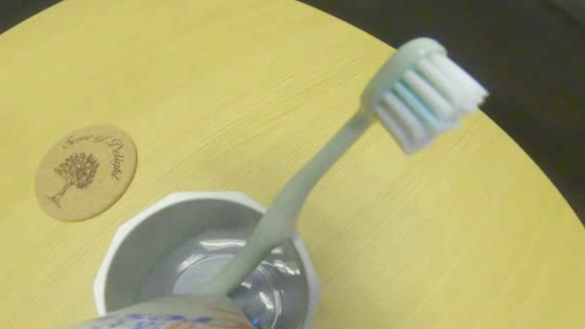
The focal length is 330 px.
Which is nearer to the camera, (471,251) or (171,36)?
(471,251)

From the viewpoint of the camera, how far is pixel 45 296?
163mm

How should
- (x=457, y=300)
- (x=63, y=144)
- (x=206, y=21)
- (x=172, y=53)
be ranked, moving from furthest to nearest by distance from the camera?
1. (x=206, y=21)
2. (x=172, y=53)
3. (x=63, y=144)
4. (x=457, y=300)

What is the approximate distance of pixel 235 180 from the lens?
229 mm

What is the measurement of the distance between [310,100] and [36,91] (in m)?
0.30

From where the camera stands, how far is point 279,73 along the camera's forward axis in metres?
0.30

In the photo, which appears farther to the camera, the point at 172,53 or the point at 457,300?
the point at 172,53

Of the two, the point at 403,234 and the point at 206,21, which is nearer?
the point at 403,234

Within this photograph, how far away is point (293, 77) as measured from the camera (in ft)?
0.99

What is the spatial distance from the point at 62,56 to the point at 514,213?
522 millimetres

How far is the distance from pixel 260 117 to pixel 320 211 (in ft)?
0.33

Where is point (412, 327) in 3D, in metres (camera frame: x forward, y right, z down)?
(0.176, 0.082, 0.109)

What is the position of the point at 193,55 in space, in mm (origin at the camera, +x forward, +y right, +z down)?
(317, -94, -134)

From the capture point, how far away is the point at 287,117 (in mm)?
269

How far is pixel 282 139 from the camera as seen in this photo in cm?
25.5

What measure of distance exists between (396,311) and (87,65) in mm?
400

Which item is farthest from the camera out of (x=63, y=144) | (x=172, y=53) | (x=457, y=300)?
(x=172, y=53)

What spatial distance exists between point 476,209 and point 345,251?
12.4cm

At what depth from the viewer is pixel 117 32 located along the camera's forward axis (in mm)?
354

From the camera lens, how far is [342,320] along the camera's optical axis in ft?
0.58

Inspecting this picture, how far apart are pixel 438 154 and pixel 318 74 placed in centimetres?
13.4

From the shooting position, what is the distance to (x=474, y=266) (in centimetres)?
20.7

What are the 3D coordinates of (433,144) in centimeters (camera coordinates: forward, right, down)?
(27.2, 12.2, -2.7)
